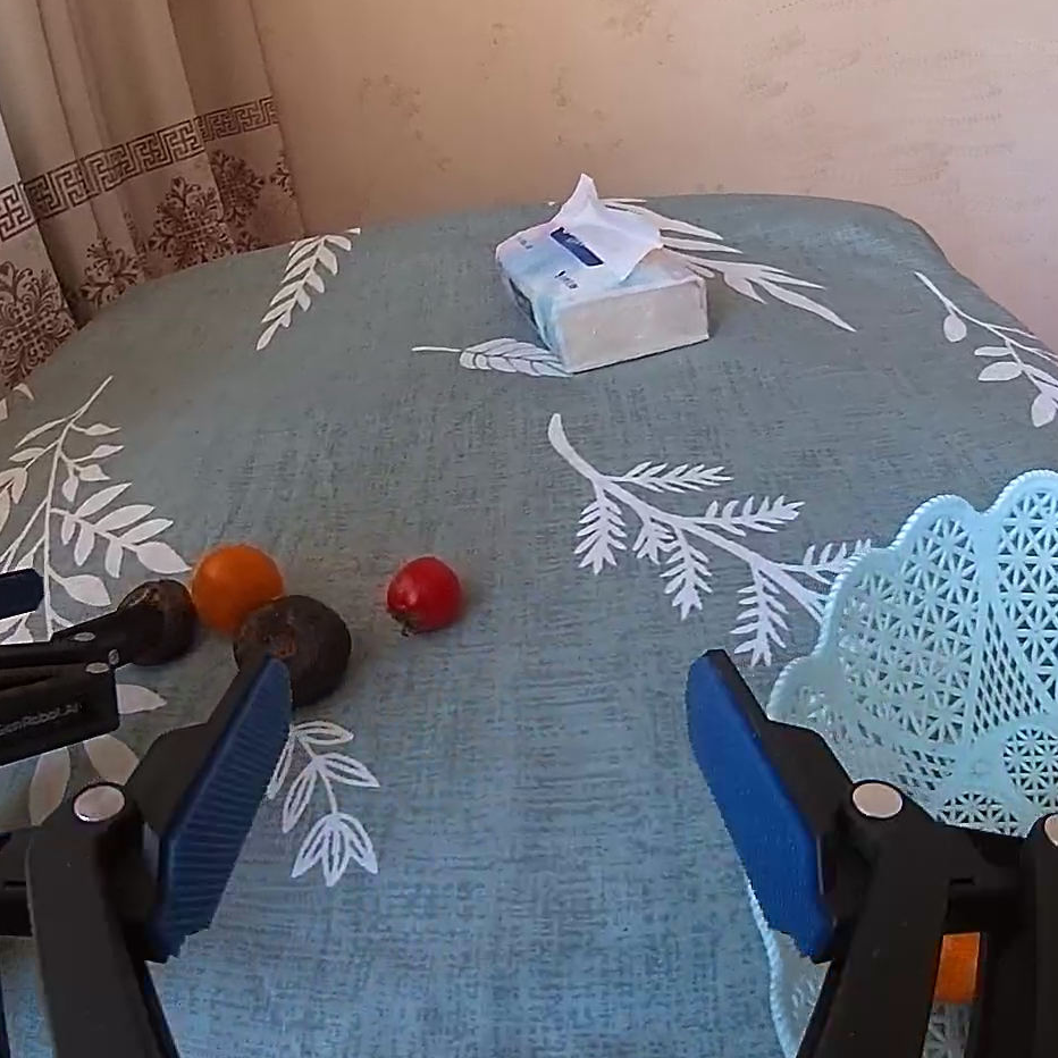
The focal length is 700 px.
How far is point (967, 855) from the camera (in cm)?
6.3
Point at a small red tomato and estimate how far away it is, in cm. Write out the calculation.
Location: (422, 594)
Edges: (386, 594), (462, 594)
Apparent size = 462 - 386 = 76 px
Real size ~ 2.8 cm
Depth = focal length * real size / apparent size = 700 * 2.8 / 76 = 25.8 cm
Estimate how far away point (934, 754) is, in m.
0.165
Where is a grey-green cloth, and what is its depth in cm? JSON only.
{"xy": [498, 993], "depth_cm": 14.5}
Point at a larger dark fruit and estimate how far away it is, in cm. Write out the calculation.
Location: (296, 630)
Edges: (251, 613), (342, 677)
Apparent size = sqrt((342 - 251)**2 + (677 - 613)**2) = 111 px
Real size ~ 4.0 cm
Depth = focal length * real size / apparent size = 700 * 4.0 / 111 = 25.2 cm
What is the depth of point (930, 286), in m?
0.398
